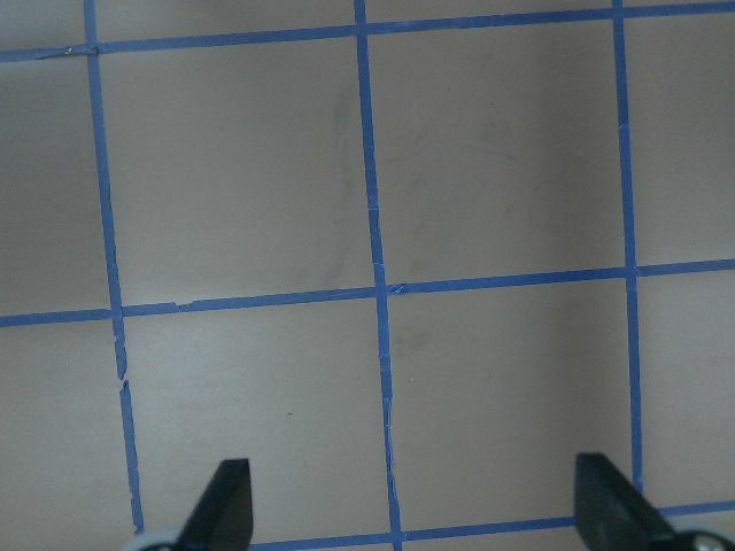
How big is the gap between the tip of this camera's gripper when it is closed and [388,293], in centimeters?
33.9

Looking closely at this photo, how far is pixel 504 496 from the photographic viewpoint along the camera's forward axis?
1.672 feet

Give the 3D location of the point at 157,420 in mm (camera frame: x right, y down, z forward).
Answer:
(-197, 134, 497)

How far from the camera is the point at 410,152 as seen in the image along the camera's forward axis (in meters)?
0.489

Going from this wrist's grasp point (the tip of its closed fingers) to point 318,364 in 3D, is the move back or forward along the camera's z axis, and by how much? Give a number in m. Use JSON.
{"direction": "forward", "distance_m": 0.338}

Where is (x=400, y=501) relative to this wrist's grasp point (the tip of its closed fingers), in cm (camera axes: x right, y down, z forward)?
(1.7, 15.5, 34.7)

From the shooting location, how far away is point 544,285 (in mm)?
500

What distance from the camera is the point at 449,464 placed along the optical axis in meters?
0.507

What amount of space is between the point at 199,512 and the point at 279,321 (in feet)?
1.249

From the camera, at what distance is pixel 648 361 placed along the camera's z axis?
1.661 ft

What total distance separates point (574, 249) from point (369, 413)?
247 millimetres

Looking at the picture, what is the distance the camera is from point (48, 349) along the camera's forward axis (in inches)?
19.30

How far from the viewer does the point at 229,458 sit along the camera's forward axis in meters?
0.501

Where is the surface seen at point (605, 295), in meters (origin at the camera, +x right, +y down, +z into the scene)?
(0.223, 0.017, 0.502)

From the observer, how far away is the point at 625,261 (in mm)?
500

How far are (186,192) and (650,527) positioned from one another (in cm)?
45.7

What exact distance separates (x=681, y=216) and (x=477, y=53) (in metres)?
0.244

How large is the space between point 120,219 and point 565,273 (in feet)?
1.359

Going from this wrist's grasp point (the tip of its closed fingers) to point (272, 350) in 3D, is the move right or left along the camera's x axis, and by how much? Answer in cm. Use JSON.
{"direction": "left", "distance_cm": 10.2}

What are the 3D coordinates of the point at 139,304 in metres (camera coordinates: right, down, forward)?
(-0.211, 0.025, 0.490)

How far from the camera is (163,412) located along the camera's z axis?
0.497 meters

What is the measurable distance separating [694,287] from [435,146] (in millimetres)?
279
